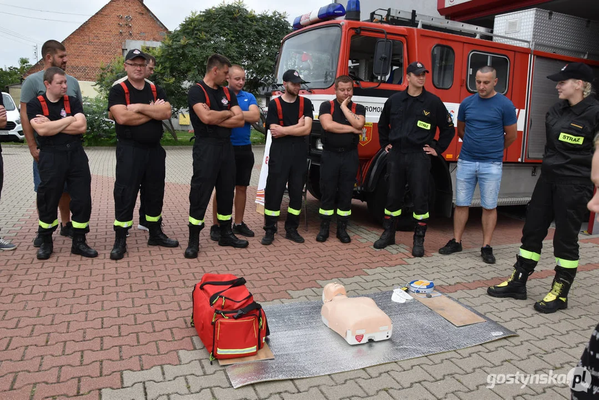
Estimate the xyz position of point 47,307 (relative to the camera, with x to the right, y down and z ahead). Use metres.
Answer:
(-2.02, 0.86, 3.80)

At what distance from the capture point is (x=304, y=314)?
380 cm

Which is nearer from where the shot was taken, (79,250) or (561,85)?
(561,85)

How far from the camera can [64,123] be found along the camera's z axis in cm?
472

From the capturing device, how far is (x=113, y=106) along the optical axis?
4820 millimetres

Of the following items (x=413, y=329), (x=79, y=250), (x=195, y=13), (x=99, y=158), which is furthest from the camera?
(x=195, y=13)

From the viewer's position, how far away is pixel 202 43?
17.1 metres

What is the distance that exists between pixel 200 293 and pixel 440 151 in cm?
346

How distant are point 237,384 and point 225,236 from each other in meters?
2.89

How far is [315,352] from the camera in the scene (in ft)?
10.5

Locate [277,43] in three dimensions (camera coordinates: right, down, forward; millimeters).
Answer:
(-825, -5958, 18078)

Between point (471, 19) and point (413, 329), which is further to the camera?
point (471, 19)

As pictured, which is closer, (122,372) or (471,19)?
(122,372)

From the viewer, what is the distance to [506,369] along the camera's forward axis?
312 cm

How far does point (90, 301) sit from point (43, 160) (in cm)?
171

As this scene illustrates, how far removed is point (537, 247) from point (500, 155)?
1.46 metres

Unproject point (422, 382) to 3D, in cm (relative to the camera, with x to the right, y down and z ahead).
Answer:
(76, 113, 294)

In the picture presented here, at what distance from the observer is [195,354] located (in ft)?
10.5

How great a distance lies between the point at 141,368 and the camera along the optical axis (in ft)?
9.78

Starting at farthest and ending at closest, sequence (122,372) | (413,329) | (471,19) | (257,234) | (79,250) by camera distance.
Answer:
1. (471,19)
2. (257,234)
3. (79,250)
4. (413,329)
5. (122,372)

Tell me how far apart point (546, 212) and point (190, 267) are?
3.39m

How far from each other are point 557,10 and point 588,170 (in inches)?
190

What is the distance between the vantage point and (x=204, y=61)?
16719mm
